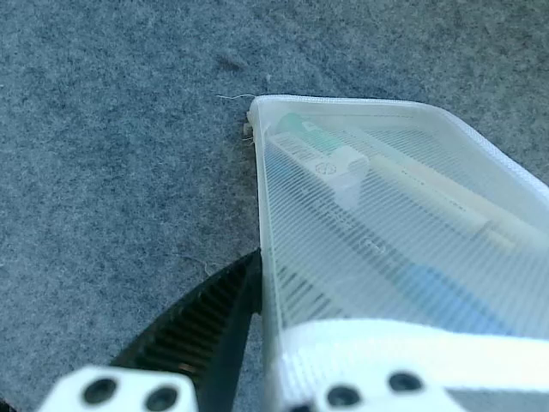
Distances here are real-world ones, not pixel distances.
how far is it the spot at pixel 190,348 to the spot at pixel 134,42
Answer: Best guess: 9 inches.
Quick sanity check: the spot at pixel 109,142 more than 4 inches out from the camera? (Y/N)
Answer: Y.
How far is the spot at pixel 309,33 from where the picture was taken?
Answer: Its depth is about 10 inches.
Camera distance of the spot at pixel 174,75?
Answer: Looks like 10 inches.
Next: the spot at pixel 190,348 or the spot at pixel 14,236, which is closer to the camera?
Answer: The spot at pixel 190,348 is in front.
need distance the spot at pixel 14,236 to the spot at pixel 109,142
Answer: 3 inches
